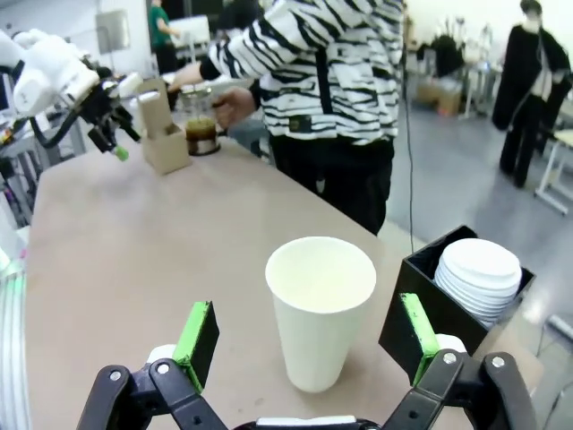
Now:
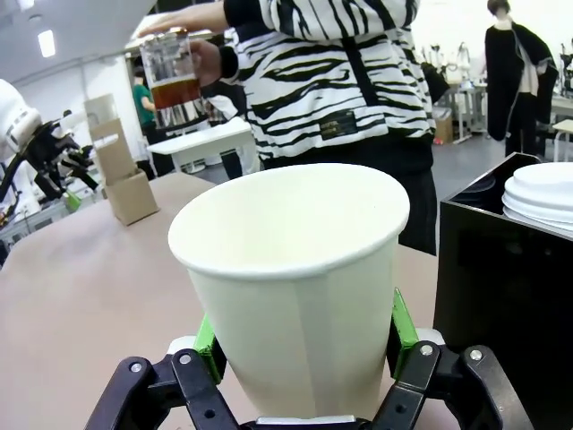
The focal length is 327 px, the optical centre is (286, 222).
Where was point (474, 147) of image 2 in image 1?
[477, 126]
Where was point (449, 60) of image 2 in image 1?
[471, 38]
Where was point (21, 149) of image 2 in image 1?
[76, 104]
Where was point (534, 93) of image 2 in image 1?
[545, 99]
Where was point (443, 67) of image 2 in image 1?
[463, 44]
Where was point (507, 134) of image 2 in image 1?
[509, 127]
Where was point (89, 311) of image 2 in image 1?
[147, 257]
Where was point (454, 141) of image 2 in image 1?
[459, 115]
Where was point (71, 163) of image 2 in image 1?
[117, 117]
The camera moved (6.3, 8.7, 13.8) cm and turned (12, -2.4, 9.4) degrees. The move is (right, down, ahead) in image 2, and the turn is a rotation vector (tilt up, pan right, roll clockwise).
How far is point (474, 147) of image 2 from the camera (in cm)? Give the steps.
In image 1: (477, 126)
Lens distortion: too large to triangulate
Depth by eye ≈ 367.4 cm
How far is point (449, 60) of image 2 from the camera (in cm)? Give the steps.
In image 1: (471, 38)
Lens distortion: too large to triangulate
Depth by eye ≈ 411.3 cm
